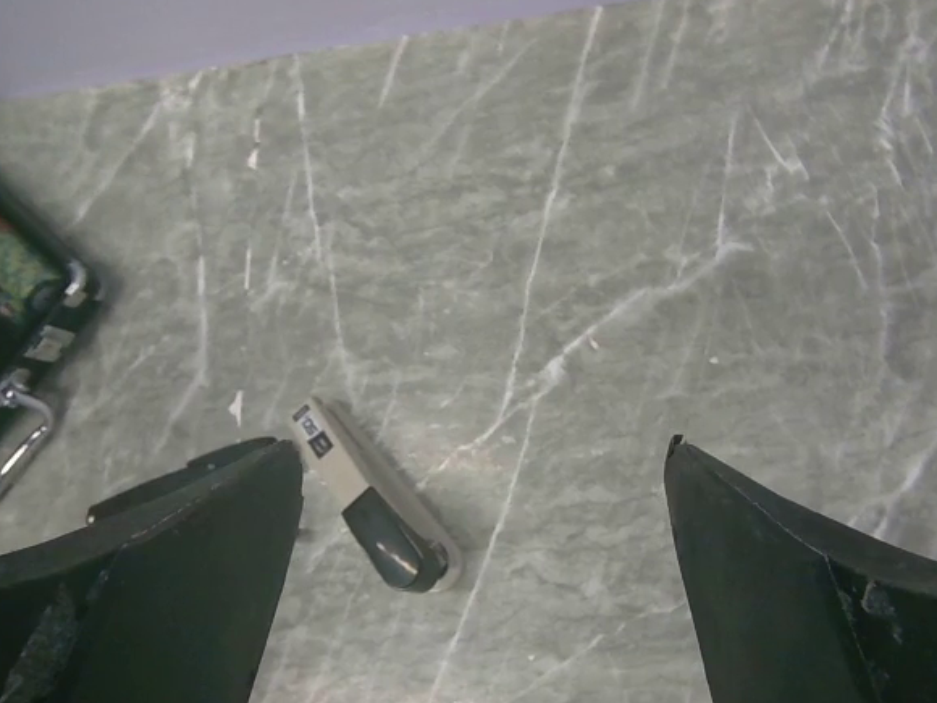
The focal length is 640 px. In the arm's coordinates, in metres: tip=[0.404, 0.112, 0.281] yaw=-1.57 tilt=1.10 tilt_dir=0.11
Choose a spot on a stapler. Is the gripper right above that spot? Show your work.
Stapler: at (415, 556)
Where the gripper would land: (590, 493)
Offset right in the image ≈ -0.092 m
Offset up in the image ≈ -0.036 m
Image right, in the arm's axes = (cos(yaw), sin(yaw)) = (cos(-1.57), sin(-1.57)) = (0.001, -1.000)
Image up, in the arm's axes = (-sin(yaw), cos(yaw)) = (1.000, 0.001)
Move = offset right × image right + offset up × image up = -0.092 × (0.001, -1.000) + (-0.036) × (1.000, 0.001) = (-0.036, 0.092) m
Target = tip + move = (0.404, 0.112) + (-0.036, 0.092) = (0.368, 0.204) m
Distance to move = √((-0.036)² + 0.092²) = 0.099 m
Lined up (within 0.02 m)? 0.099 ≥ 0.02, so no
